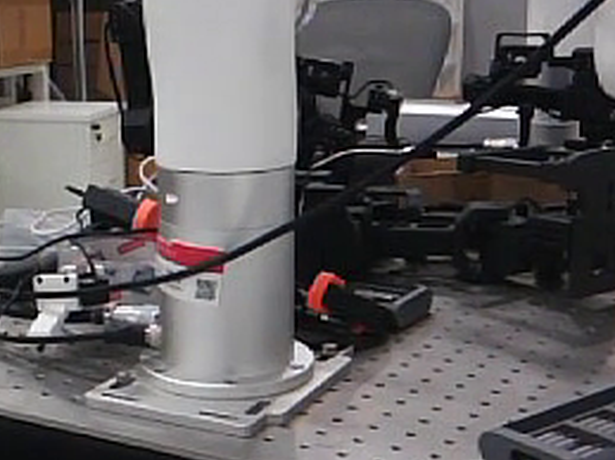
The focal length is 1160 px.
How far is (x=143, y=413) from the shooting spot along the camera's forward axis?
74.0 cm

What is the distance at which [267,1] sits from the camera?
2.305 feet

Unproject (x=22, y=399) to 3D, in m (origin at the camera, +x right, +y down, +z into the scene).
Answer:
(-0.191, 0.114, 0.764)

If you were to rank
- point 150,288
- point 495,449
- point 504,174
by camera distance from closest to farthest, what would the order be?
point 495,449 < point 150,288 < point 504,174

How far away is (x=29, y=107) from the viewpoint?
14.433 ft

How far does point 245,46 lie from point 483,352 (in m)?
0.315

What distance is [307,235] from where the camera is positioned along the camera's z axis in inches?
40.22

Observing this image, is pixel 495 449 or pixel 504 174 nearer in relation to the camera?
pixel 495 449

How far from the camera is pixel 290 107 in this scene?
74.9 cm

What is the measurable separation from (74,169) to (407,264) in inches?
134.45

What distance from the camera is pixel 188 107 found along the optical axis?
71.8 centimetres

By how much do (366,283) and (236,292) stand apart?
0.309m

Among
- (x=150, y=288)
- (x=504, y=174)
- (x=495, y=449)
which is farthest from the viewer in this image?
(x=504, y=174)

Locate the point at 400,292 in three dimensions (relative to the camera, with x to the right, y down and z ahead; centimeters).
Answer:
(7.6, 5.2, 96.8)

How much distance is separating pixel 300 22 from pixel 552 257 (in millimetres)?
392

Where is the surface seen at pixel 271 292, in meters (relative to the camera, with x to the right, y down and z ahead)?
(-0.023, 0.041, 0.758)

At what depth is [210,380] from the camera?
757mm

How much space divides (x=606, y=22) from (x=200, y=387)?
1.112 feet

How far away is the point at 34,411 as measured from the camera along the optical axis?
74.4 cm

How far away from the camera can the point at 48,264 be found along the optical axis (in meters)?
0.898

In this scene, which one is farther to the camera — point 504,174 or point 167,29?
point 504,174

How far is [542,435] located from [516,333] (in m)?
0.264

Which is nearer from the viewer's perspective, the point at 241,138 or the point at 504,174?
the point at 241,138
